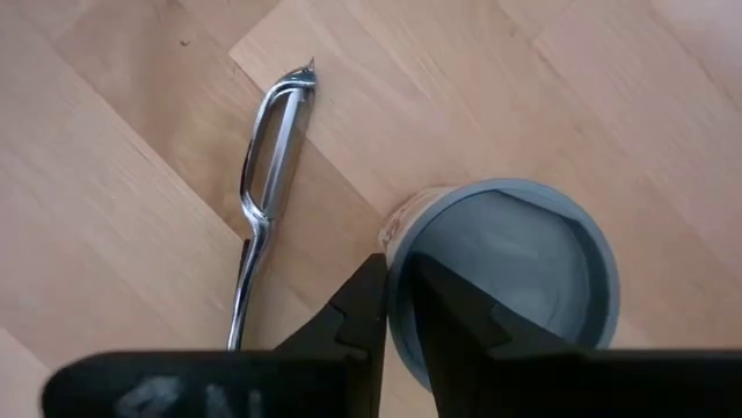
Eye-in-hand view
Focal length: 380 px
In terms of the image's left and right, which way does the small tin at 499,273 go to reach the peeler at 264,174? left
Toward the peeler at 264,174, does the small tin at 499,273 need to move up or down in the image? up
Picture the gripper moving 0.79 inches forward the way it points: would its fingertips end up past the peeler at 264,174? nope
